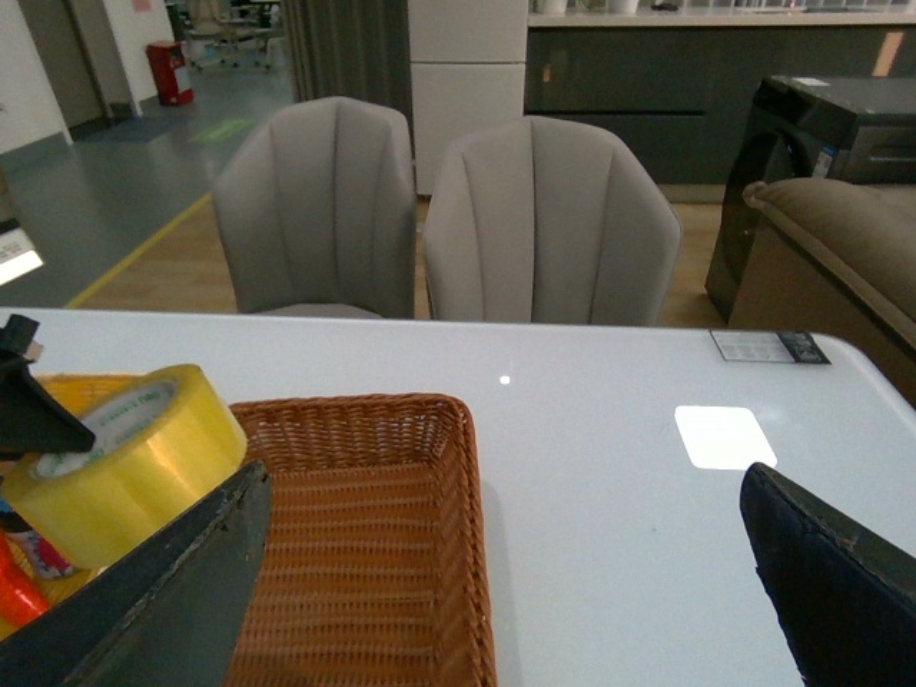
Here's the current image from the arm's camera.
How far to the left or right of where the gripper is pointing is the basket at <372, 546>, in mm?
80 mm to the left
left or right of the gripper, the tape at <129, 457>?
left
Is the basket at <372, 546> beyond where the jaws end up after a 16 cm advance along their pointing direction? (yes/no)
yes
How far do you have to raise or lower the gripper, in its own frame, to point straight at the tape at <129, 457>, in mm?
96 mm down
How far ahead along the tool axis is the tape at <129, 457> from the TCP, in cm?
about 11.6 cm
